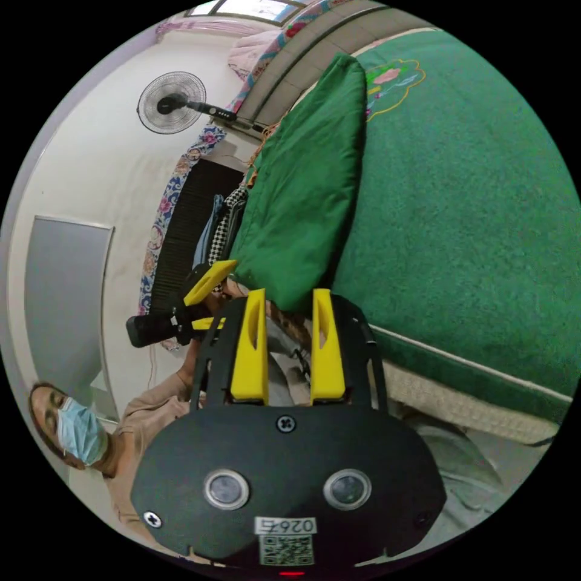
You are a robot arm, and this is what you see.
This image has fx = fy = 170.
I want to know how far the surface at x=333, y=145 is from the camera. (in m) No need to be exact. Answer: 0.3 m from the camera.
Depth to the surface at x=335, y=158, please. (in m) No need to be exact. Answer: I'd estimate 0.3 m.
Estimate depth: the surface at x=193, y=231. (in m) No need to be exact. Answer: Looks like 1.4 m.
